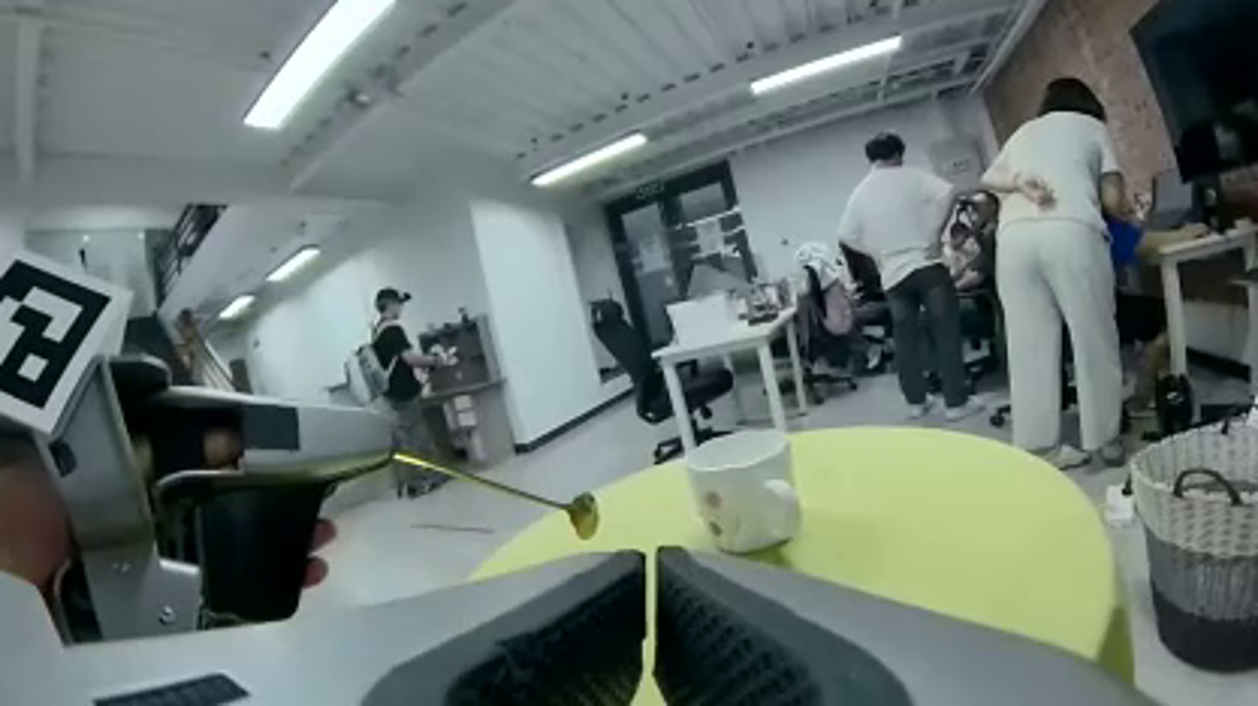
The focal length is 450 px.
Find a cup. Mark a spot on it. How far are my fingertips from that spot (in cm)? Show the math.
Where the fingertips would meet: at (618, 540), depth ≈ 10.7 cm
Cup: at (743, 472), depth ≈ 41.3 cm
Forward = object depth − fingertip depth = 41.3 − 10.7 = 30.6 cm
Right of the fingertips ≈ 9.8 cm
Down from the fingertips ≈ 8.5 cm
Total distance = √(forward² + right² + down²) = √(30.6² + 9.8² + 8.5²) = 33.2 cm
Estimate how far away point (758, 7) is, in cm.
320.7
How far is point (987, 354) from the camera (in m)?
2.884
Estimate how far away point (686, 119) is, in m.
5.197
